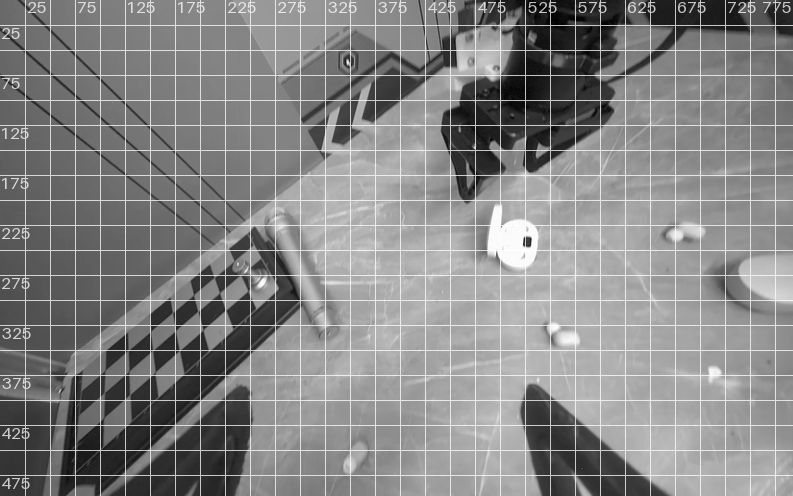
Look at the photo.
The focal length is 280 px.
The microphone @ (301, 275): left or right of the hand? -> left
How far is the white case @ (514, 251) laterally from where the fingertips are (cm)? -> right: 14.3 cm
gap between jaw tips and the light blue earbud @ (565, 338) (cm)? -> 23.0 cm
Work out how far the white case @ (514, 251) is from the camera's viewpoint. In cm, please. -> 30.3 cm
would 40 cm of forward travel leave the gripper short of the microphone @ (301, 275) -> no
